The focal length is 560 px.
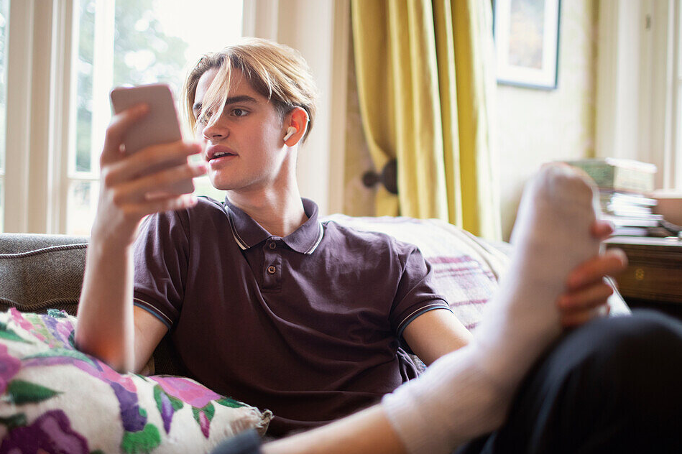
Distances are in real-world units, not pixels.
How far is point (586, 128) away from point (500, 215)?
60 cm

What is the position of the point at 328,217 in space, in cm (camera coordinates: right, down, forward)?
(-3, -2, 137)

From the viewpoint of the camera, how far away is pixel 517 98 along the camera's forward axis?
2225mm

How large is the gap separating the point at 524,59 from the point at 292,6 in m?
0.94

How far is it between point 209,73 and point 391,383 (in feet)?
2.24

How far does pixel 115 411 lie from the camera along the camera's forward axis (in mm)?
670

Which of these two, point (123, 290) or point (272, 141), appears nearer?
point (123, 290)

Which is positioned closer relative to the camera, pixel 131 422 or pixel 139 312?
pixel 131 422

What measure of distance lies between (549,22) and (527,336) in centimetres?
202

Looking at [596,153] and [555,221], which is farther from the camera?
[596,153]

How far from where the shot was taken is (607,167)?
75.5 inches

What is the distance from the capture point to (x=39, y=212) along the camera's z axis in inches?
72.7

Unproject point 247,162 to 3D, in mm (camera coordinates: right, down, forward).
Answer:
(-174, -120, 1048)

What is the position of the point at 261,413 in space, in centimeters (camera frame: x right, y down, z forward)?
(-12, 28, 86)

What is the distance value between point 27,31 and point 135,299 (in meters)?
1.39

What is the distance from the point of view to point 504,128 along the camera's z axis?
221cm

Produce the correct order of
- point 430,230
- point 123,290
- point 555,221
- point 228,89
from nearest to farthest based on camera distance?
point 555,221 < point 123,290 < point 228,89 < point 430,230

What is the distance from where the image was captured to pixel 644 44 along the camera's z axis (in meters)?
2.38

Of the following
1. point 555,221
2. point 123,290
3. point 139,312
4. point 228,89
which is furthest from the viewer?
point 228,89

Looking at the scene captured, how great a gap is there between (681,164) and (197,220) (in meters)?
2.14

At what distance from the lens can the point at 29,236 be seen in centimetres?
102

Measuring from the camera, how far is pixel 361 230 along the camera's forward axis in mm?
1199

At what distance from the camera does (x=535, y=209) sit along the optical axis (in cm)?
59
